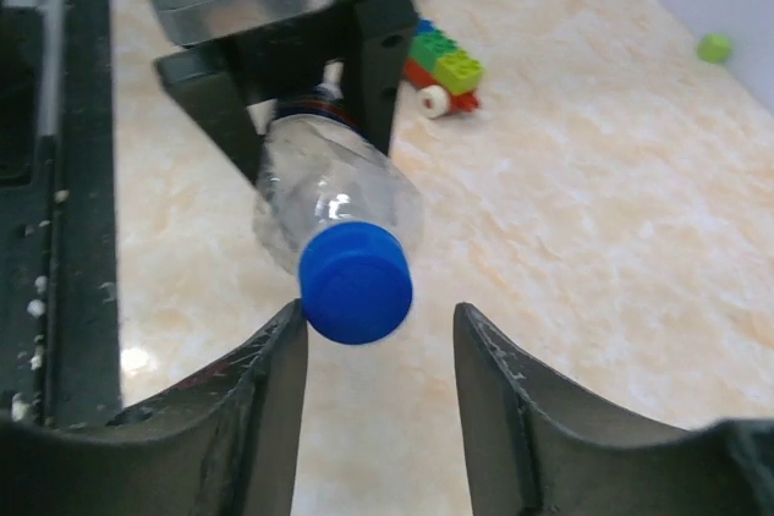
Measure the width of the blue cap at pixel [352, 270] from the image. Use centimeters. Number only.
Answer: 2.8
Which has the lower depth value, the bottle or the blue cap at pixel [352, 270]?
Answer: blue cap
